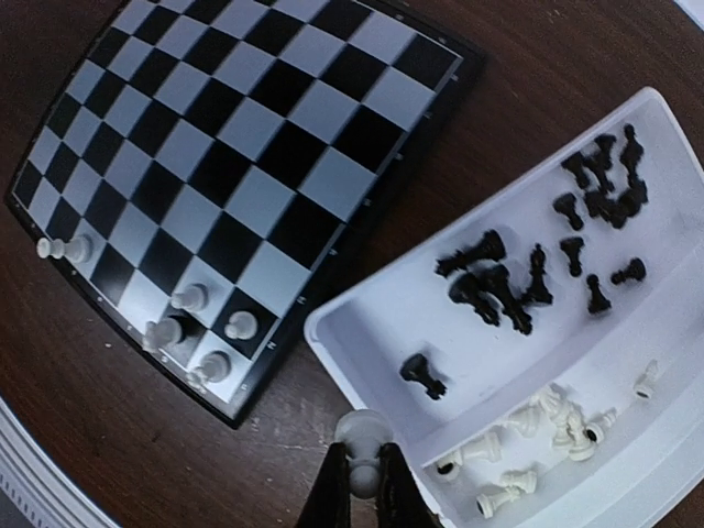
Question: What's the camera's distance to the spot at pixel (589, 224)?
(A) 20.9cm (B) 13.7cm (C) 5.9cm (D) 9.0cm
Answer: (A)

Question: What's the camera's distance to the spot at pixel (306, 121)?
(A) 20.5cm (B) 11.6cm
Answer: (A)

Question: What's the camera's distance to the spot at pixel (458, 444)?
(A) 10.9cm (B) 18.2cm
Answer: (B)

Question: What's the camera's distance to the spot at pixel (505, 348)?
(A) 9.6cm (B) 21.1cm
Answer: (B)

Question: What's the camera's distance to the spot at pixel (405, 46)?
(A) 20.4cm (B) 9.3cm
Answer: (A)

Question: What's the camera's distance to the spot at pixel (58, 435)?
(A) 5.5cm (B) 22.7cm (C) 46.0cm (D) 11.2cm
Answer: (B)

